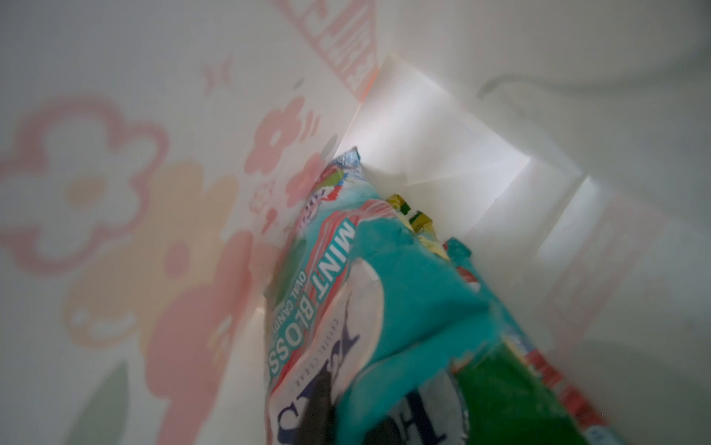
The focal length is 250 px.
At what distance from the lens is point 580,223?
13.9 centimetres

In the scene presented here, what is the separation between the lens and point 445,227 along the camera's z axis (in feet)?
0.65

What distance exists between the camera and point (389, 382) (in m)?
0.07

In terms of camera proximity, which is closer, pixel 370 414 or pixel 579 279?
pixel 370 414

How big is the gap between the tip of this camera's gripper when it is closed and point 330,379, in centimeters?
1.5

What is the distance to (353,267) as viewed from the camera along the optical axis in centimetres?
10.3

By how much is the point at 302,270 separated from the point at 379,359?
0.243 ft

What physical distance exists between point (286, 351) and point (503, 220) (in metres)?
0.16

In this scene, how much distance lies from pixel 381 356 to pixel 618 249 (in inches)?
5.55

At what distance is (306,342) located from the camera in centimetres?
11.1

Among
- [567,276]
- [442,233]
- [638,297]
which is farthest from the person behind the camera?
[442,233]

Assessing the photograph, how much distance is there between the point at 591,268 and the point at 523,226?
3.9cm

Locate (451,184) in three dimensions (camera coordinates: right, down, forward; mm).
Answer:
(87, -40, 198)

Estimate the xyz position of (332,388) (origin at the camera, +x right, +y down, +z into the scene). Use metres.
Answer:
(-0.003, 0.044, 0.078)

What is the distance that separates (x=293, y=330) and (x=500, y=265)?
0.14 meters

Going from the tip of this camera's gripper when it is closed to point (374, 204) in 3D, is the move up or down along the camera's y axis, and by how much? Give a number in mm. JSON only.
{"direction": "up", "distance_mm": 70}

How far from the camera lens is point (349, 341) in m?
0.09

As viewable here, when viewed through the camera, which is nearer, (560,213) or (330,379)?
(330,379)

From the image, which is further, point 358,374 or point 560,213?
point 560,213

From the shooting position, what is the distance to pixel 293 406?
0.307ft

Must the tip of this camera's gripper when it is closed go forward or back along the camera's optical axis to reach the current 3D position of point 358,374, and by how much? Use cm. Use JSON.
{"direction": "back", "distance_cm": 2.0}

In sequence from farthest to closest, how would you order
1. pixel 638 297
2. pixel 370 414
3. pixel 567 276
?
pixel 567 276 → pixel 638 297 → pixel 370 414

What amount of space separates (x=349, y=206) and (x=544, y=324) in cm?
12.9

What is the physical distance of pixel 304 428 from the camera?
0.214 feet

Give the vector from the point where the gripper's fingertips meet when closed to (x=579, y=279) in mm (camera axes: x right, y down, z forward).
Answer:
(130, -30, 41)

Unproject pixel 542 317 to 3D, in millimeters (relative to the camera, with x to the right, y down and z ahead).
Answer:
(116, 42, 144)

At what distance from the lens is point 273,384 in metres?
0.11
